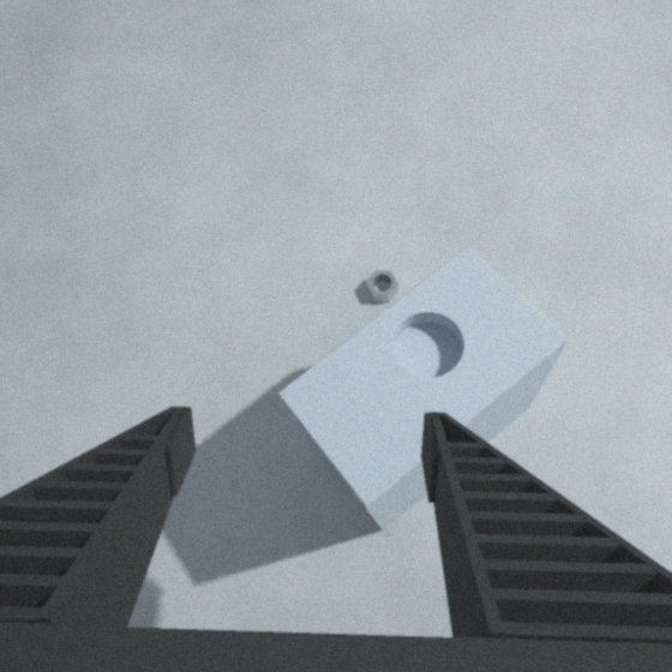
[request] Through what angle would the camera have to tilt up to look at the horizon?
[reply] 66 degrees
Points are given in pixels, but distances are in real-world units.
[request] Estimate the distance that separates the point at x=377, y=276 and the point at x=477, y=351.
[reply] 0.10m
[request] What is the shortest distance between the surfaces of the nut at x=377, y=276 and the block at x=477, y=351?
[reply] 0.03m
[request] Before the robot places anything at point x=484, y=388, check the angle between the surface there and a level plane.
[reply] 0 degrees
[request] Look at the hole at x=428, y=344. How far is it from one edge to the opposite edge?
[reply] 0.02m
